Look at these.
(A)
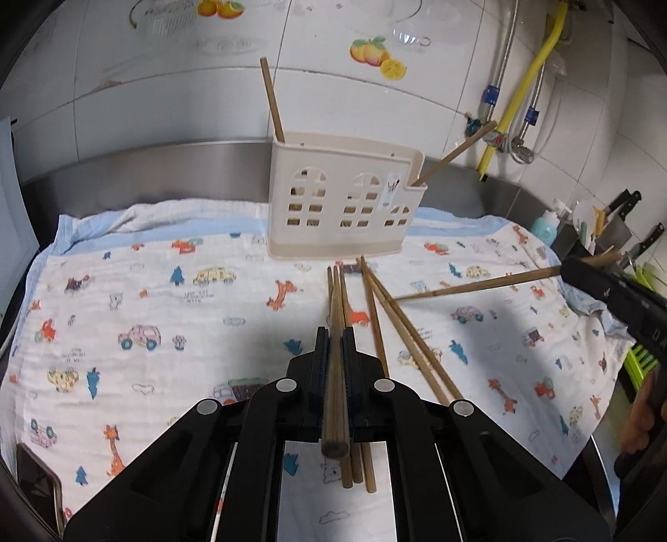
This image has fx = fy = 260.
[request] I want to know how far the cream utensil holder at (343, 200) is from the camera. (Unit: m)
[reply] 0.275
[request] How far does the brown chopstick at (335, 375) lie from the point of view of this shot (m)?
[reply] 0.087
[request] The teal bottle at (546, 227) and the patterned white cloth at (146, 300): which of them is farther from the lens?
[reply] teal bottle
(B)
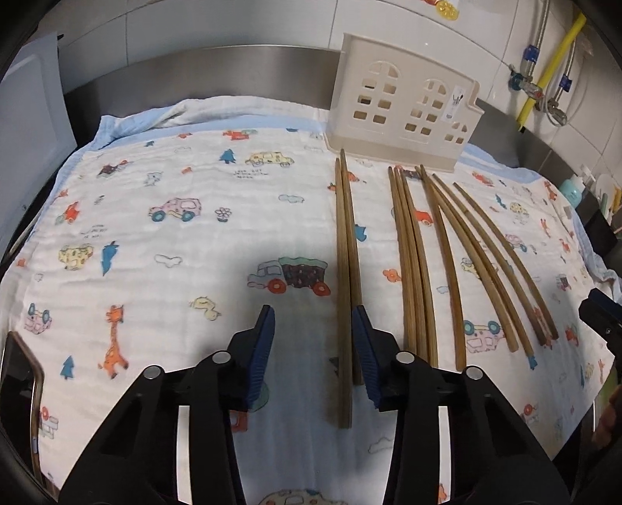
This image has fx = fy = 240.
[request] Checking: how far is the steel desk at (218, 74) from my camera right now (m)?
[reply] 0.253
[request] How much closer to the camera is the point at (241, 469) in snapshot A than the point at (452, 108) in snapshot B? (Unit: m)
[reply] 0.164
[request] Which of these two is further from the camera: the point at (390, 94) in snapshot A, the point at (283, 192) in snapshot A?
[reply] point at (390, 94) in snapshot A
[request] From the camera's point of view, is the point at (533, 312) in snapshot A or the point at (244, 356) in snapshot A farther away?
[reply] point at (533, 312) in snapshot A
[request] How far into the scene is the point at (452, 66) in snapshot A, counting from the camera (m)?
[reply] 0.313
